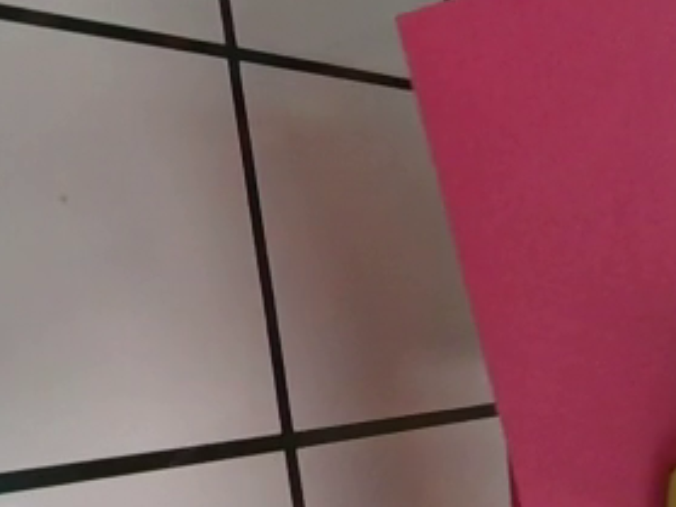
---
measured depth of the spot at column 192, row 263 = 22 centimetres
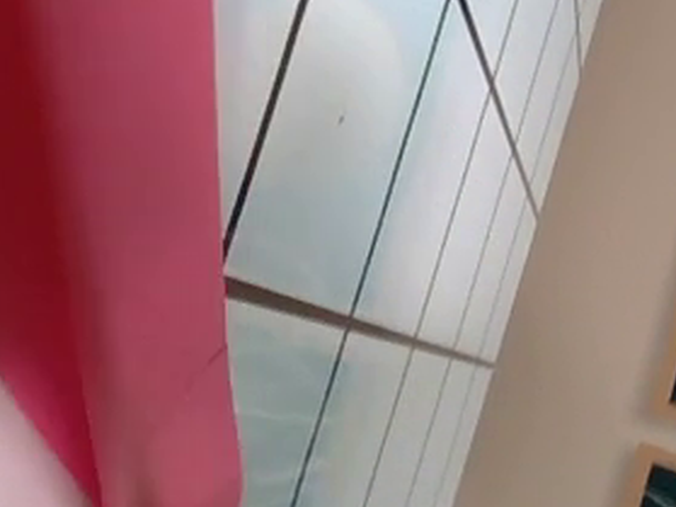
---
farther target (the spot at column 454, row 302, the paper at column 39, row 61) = The spot at column 454, row 302
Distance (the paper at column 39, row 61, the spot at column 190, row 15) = 4 centimetres
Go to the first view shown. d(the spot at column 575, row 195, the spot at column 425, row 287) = 11 centimetres
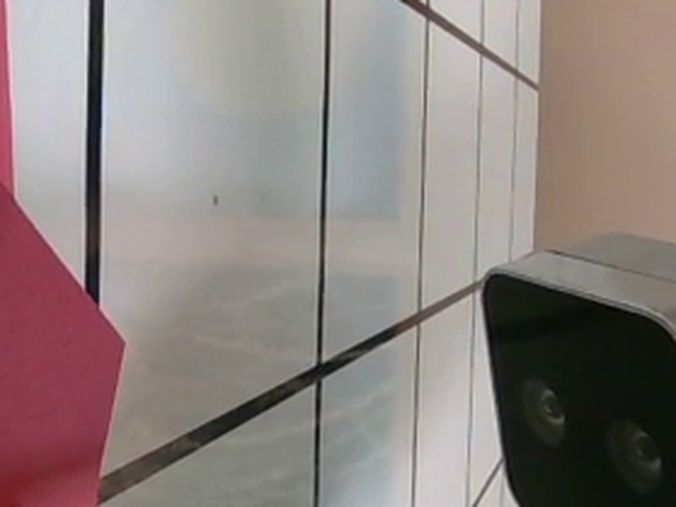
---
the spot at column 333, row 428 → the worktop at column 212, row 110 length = 10 centimetres
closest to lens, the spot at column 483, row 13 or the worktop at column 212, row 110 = The worktop at column 212, row 110
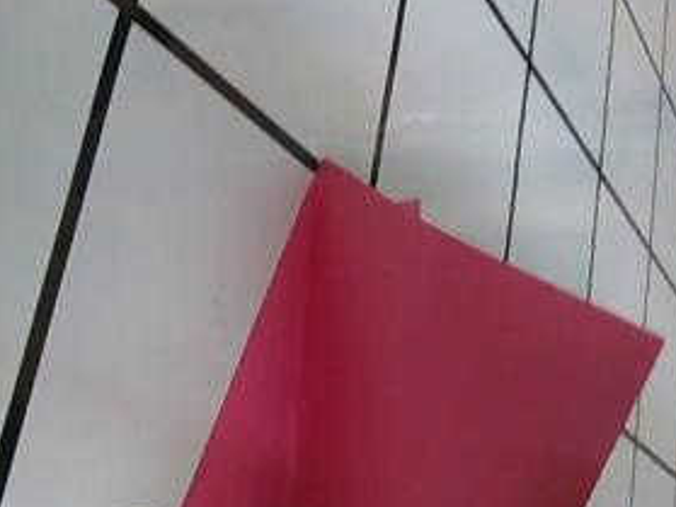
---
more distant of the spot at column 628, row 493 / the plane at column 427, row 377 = The spot at column 628, row 493
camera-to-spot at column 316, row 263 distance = 23 centimetres
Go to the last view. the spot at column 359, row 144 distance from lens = 25 centimetres
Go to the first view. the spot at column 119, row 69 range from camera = 22 centimetres
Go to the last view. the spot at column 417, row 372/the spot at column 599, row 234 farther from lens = The spot at column 599, row 234
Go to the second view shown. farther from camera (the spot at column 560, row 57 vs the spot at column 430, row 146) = The spot at column 560, row 57
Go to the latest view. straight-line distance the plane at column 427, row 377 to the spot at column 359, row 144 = 7 centimetres
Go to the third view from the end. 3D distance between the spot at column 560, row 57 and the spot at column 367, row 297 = 31 centimetres
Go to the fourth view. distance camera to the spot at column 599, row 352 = 20 centimetres
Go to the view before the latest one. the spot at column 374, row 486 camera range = 28 centimetres
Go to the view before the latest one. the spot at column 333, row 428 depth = 24 centimetres
